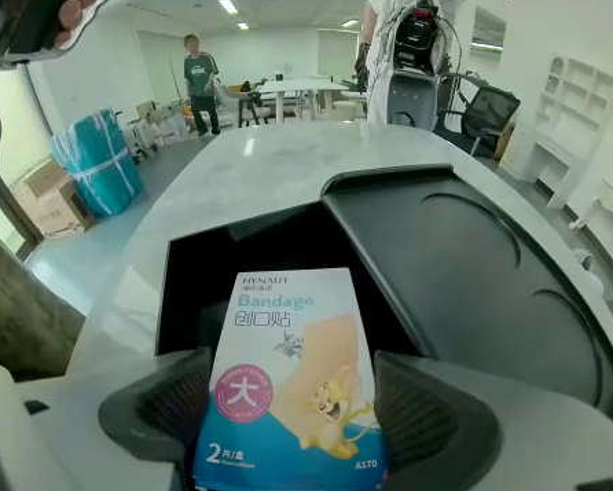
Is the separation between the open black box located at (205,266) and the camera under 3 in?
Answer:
No.
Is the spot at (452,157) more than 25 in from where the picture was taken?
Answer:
No.
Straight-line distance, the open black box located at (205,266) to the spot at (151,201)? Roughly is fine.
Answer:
About 81 in.
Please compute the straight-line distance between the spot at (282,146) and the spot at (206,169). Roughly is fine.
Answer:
About 7 in.
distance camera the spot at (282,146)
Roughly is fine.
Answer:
About 17 in.
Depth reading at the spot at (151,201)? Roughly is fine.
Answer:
About 65 in.
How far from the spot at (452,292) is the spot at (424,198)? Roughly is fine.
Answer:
About 3 in.
